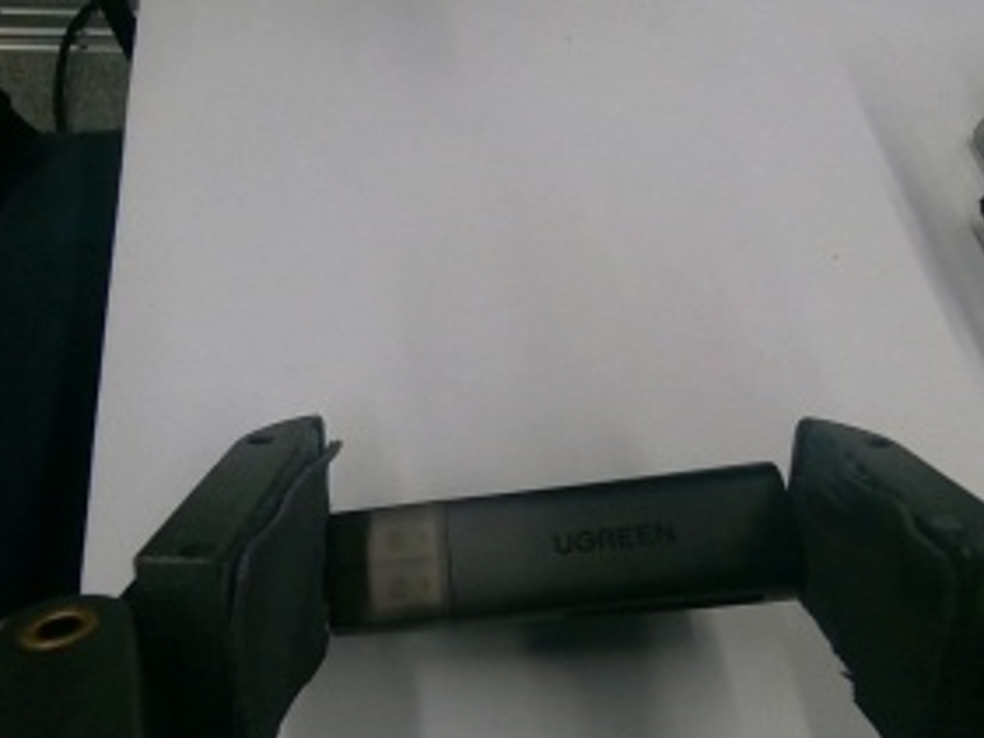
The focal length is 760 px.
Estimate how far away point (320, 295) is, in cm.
13.7
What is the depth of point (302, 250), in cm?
14.1
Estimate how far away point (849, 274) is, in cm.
15.2
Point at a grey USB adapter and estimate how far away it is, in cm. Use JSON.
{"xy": [565, 557], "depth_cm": 8.7}
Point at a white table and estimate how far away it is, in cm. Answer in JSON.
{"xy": [523, 264], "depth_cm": 14.5}
